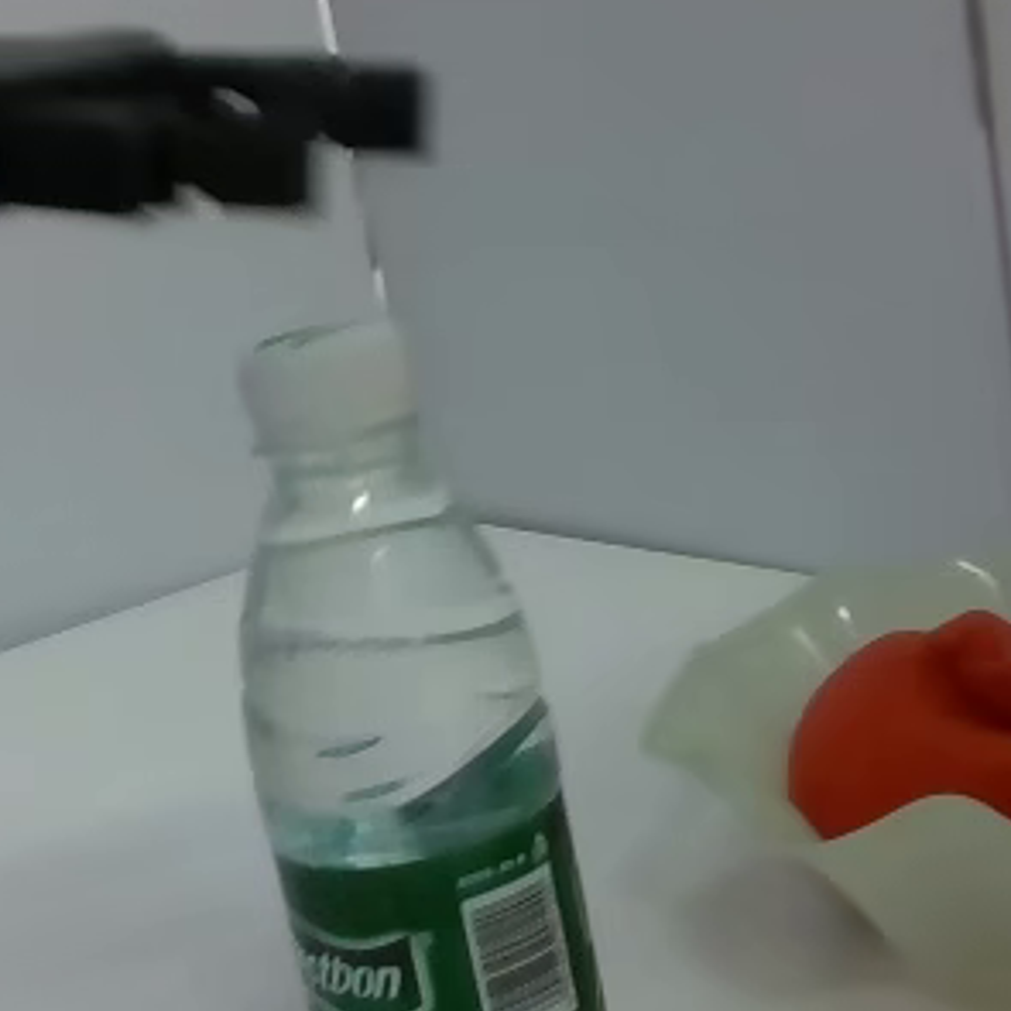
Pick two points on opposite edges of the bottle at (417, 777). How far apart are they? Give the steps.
Physical size ≈ 5.8 cm
Edge pixels: (261, 808), (554, 750)
Size in pixels = sqrt((554 - 261)^2 + (808 - 750)^2) = 299 px
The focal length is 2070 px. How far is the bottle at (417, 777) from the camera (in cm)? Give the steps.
Depth = focal length * physical size / size in pixels = 2070 * 5.8 / 299 = 40.2 cm
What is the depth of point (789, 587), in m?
0.794
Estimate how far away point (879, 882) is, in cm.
43.8
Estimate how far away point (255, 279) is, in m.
0.985
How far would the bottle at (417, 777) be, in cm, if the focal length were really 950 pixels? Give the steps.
Depth = focal length * physical size / size in pixels = 950 * 5.8 / 299 = 18.4 cm
